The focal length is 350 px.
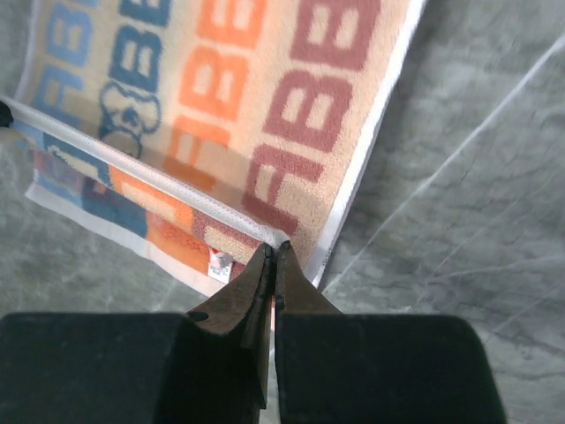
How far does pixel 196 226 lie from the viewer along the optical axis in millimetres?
177

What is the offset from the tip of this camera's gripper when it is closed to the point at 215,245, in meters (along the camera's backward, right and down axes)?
(-0.024, -0.031, -0.001)

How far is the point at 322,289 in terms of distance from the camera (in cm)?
20.3

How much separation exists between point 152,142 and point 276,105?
0.288 feet

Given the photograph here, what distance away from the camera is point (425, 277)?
0.590 ft

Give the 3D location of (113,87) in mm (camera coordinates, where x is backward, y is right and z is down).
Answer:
(-225, -115, -81)

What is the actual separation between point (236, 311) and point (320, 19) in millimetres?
151

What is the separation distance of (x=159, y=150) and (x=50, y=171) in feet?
0.401

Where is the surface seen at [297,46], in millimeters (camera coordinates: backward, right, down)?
(-175, 4, -83)

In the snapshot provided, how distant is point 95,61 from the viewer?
22.8 centimetres

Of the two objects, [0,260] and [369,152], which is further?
[0,260]

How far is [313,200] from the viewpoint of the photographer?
0.587 feet

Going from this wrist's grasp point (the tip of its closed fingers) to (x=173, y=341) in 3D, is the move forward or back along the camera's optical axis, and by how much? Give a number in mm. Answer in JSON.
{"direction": "back", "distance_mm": 117}

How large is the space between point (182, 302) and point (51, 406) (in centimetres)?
23.0

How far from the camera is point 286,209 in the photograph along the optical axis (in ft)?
0.607

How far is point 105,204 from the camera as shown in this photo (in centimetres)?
25.3

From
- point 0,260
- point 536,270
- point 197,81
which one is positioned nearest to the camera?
point 536,270

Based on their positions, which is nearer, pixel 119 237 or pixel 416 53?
pixel 416 53

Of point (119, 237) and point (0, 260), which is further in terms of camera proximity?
point (0, 260)

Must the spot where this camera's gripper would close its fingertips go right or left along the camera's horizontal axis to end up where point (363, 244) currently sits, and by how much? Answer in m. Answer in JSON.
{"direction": "right", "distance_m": 0.046}

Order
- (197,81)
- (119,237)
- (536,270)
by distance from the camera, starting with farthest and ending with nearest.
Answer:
(119,237) > (197,81) > (536,270)

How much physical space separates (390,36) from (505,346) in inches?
6.31

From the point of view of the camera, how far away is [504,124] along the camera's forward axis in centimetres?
15.6

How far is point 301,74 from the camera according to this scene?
6.93 inches

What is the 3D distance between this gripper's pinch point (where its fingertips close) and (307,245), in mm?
36

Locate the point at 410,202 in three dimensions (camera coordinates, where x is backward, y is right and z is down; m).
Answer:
(-0.177, 0.062, -0.004)

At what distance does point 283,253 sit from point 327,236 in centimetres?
5.6
